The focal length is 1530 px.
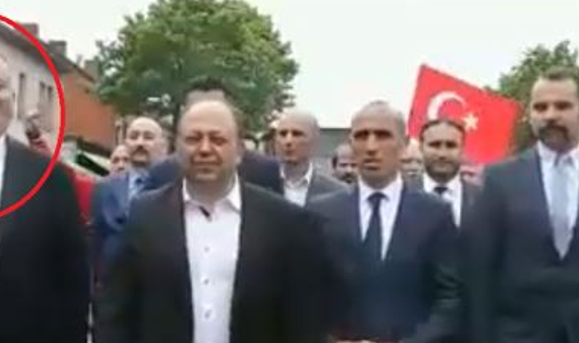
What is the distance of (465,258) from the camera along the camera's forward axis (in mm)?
6037

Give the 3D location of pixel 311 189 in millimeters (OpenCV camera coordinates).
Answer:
(117, 97, 8152)

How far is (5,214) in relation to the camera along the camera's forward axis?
18.0 feet

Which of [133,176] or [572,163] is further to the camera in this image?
[133,176]

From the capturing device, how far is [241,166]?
294 inches

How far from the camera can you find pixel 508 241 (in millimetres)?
5947

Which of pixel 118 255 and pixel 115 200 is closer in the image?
pixel 118 255

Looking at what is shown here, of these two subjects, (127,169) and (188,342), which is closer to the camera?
(188,342)

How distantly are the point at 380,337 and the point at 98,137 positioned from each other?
211 ft

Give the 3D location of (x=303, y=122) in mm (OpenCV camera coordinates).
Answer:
(80, -267, 8457)

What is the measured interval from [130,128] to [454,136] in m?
1.89

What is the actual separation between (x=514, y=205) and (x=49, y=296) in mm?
1806

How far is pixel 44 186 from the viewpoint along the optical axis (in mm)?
5610

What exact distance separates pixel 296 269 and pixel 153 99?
42031 millimetres

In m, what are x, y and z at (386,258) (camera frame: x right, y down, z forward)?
(0.38, 0.34, 6.08)

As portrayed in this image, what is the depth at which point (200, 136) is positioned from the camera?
5410 millimetres

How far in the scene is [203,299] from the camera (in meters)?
5.33

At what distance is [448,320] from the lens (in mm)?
6041

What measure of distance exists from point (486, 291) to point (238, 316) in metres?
1.14

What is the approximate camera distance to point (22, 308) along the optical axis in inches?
215

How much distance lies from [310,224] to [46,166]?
99cm
